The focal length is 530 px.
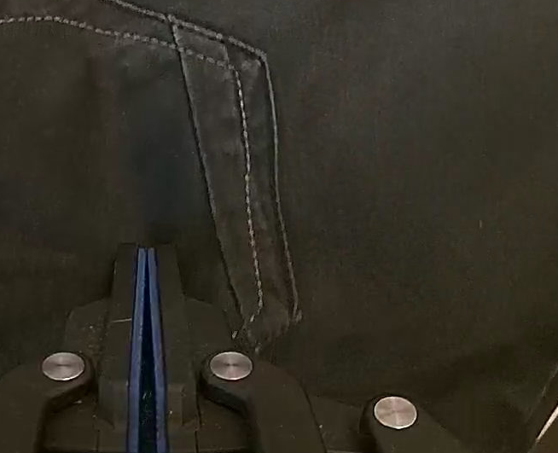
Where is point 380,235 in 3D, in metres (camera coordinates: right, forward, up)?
(0.032, 0.164, -0.003)

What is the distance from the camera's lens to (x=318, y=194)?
0.16 metres

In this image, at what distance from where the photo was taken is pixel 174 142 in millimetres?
146

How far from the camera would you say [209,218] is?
5.92 inches

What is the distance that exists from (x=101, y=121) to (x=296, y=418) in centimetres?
10.4

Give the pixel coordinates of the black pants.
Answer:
(160,91)

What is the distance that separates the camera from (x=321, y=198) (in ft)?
0.52

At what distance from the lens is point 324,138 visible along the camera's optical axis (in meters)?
0.16

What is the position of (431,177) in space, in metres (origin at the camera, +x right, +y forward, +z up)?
(0.050, 0.167, 0.014)

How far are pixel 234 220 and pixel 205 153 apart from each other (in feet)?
0.07

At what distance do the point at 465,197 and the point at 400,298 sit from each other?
3.9 centimetres

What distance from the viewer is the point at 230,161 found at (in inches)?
5.92

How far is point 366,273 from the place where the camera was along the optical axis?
16.5cm

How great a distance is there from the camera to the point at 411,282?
168 millimetres
